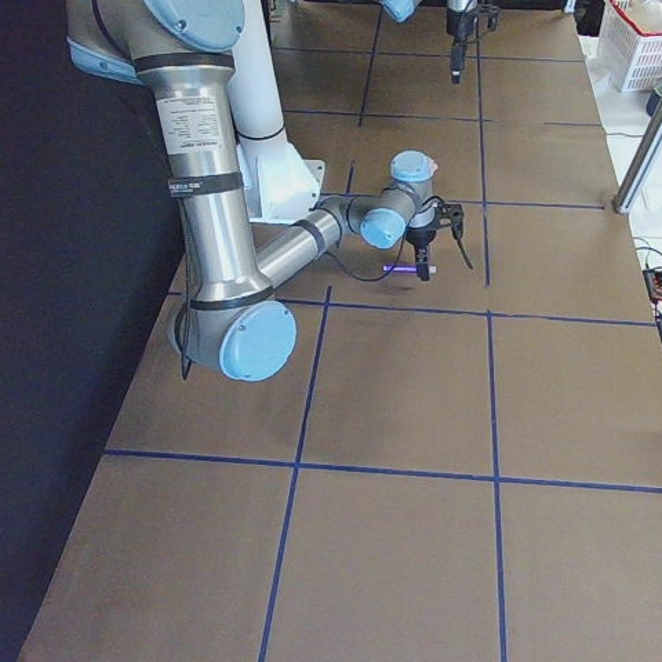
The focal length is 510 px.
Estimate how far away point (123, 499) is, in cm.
98.3
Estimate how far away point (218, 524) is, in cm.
95.7
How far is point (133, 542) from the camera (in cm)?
94.1
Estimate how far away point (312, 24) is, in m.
2.068
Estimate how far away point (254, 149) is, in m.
1.309
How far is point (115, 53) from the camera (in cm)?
63.5
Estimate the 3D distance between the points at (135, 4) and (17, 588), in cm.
103.9
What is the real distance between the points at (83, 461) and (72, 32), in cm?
88.9
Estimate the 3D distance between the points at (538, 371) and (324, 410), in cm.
48.4
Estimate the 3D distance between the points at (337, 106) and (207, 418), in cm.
116.2
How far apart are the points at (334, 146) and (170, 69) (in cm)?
107.8
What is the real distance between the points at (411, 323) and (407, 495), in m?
0.409
